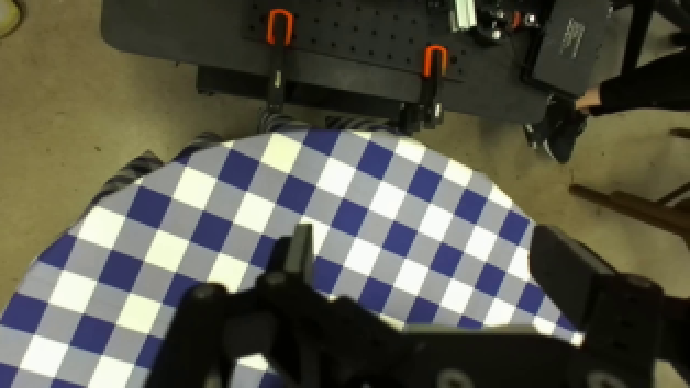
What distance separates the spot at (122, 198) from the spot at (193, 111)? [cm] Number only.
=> 76.7
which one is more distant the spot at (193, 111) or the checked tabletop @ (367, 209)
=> spot at (193, 111)
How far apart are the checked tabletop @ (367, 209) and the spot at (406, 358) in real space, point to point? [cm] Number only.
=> 47.9
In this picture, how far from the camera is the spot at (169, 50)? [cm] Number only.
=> 48.0
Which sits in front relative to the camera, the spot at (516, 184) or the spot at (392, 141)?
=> spot at (392, 141)
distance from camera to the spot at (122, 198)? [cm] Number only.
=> 49.3
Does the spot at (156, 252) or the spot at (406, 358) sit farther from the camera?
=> spot at (156, 252)
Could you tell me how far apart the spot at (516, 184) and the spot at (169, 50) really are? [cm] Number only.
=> 129.4
